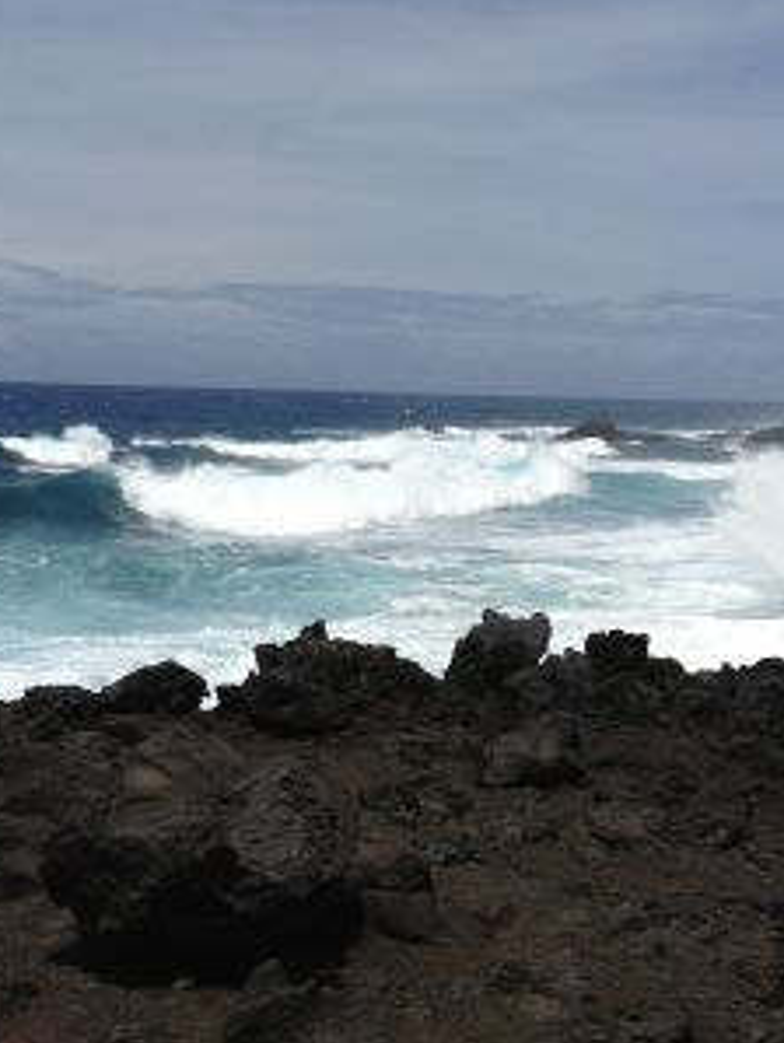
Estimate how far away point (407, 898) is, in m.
6.10
